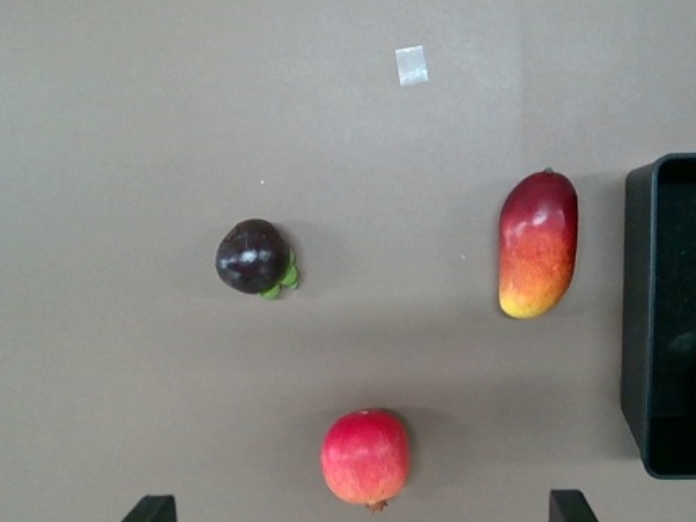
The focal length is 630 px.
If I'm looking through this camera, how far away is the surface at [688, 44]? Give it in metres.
The surface at [688, 44] sits about 0.492 m away.

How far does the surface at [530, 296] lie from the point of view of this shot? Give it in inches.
The camera is 19.4 in from the surface at [530, 296].

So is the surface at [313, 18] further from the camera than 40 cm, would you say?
Yes

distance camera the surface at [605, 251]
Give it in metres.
I'd estimate 0.526 m.

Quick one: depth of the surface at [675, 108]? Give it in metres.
Its depth is about 0.501 m.

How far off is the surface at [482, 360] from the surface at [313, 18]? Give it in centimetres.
I'd say 32.8 cm.

